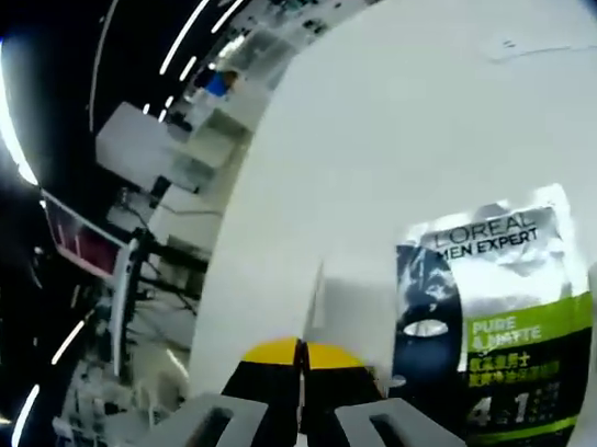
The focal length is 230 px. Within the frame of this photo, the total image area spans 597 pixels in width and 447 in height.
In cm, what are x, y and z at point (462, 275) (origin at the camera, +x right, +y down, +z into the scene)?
(8.9, 2.8, 10.2)

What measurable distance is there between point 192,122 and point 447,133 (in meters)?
3.202

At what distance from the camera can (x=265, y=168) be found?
36.4 cm

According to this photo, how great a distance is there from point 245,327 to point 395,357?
6.67 inches

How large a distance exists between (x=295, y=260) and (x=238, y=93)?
242.7cm

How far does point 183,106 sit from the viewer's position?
387.7 cm

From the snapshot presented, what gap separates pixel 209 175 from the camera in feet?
11.380

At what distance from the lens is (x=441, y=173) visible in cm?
13.9

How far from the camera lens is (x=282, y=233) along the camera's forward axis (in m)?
0.249

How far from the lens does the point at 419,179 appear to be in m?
0.152

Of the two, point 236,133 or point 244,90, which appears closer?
point 244,90

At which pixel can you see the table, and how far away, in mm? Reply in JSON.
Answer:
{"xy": [400, 135], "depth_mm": 183}

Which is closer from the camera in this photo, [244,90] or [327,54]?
[327,54]

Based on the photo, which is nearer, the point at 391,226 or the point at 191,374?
the point at 391,226

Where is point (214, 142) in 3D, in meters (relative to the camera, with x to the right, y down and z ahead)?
(-1.144, -1.105, 2.895)

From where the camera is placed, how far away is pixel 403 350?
10.8 cm

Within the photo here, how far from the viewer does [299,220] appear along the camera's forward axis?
237mm

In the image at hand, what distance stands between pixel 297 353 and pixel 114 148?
438.4cm
